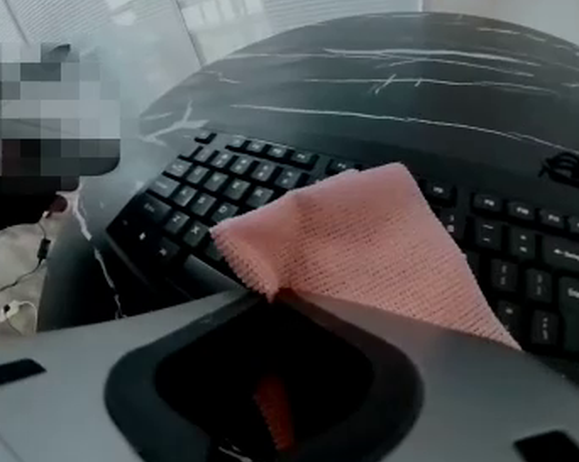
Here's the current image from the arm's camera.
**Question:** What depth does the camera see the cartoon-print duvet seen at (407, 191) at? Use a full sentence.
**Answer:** I can't tell, because I don't see any cartoon-print duvet.

